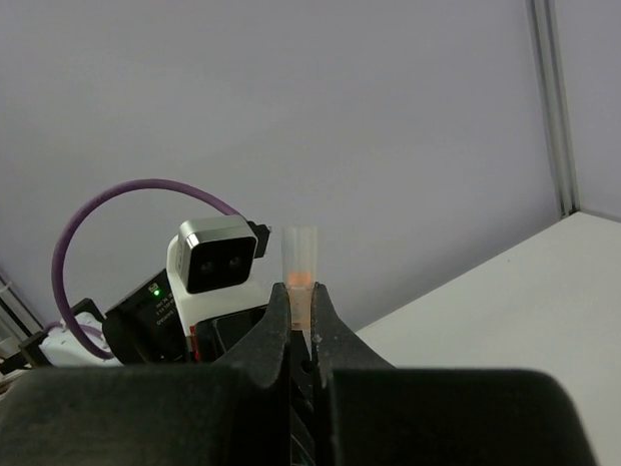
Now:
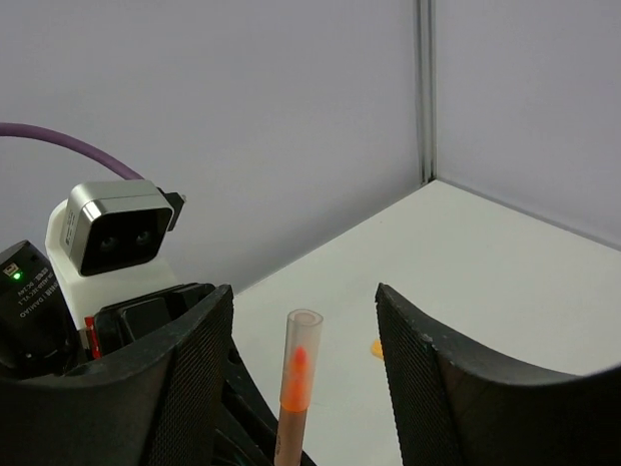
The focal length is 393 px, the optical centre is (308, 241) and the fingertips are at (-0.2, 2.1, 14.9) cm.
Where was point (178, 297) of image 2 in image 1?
[261, 311]
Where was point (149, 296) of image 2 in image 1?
[241, 311]
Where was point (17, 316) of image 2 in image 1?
[155, 323]
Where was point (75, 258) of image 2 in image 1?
[184, 278]
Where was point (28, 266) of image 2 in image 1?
[164, 285]
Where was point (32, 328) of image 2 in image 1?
[164, 334]
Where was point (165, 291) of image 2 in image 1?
[254, 308]
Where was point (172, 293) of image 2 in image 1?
[258, 309]
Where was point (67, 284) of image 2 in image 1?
[179, 299]
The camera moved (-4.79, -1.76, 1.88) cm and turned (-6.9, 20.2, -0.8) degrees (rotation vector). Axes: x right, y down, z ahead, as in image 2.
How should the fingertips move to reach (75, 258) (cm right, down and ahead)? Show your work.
Same point in image 1: (184, 278)
Lens distortion: small
Corrected for the turn = (184, 278) rotated by (6.9, -20.2, 0.8) degrees = (5, 230)
Shift in x = 5 - 75 = -70 px
Pixels from centre = 5 - 308 = -303 px
Depth = (focal length · move right - pixels from centre · move ahead) / shift = (393 · (-4.79) - (-303) · 1.88) / (-70) = (-1882.47 - (-569.64)) / (-70) = -1312.83 / (-70) = 18.8 cm
Right of the camera = (x - centre x) · depth / focal length = (75 - 308) · 18.8 / 393 = -11.1 cm
Down from the camera = (y - centre y) · depth / focal length = (258 - 241) · 18.8 / 393 = 0.8 cm
Offset = (right, down, depth) - fingertips = (-11.1, 0.8, 18.8) - (-0.2, 2.1, 14.9) = (-10.9, -1.3, 3.9) cm
If I closed now, would that point be between the fingertips? no
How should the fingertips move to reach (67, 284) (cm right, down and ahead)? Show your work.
Same point in image 1: (179, 299)
Lens distortion: small
Corrected for the turn = (179, 299) rotated by (6.9, -20.2, 0.8) degrees = (-1, 255)
Shift in x = -1 - 67 = -68 px
Pixels from centre = -1 - 308 = -309 px
Depth = (focal length · move right - pixels from centre · move ahead) / shift = (393 · (-4.79) - (-309) · 1.88) / (-68) = (-1882.47 - (-580.92)) / (-68) = -1301.55 / (-68) = 19.1 cm
Right of the camera ≈ -11.9 cm
Down from the camera ≈ 2.1 cm
Offset = (right, down, depth) - fingertips = (-11.9, 2.1, 19.1) - (-0.2, 2.1, 14.9) = (-11.7, 0.0, 4.2) cm
If I closed now, would that point be between the fingertips? no
